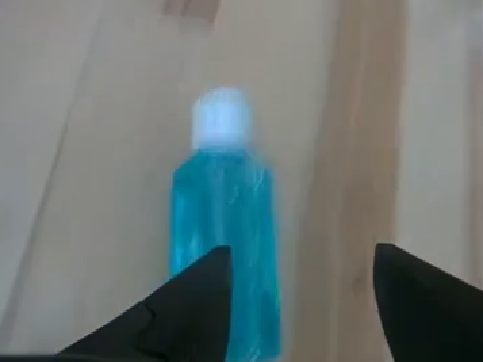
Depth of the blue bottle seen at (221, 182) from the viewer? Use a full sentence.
The blue bottle has a depth from the camera of 6.0 inches.
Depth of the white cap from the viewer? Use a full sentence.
The white cap has a depth from the camera of 6.6 inches.
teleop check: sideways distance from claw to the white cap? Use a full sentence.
The side-to-side move that centers the gripper on the white cap is 1.1 inches to the left.
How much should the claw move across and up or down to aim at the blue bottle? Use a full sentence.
To face the blue bottle head-on, the hand should translate 1.0 inches to the left and 0.1 inches up.
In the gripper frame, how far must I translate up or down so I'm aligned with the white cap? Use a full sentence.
On the wrist cam picture, the white cap is away from where the fingers aim, vertically, by 0.9 inches up.
